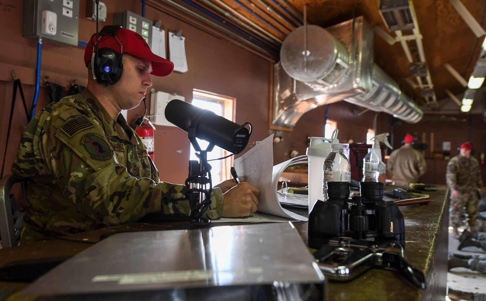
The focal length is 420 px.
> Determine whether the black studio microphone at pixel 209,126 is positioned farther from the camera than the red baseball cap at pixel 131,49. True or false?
false
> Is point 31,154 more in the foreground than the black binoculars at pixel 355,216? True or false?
false
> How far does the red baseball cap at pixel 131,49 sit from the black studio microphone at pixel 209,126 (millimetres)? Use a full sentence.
The actual distance between the black studio microphone at pixel 209,126 and the red baseball cap at pixel 131,49 is close to 550 millimetres.
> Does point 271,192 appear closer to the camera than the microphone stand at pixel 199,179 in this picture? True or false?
false
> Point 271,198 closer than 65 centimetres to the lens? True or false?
false
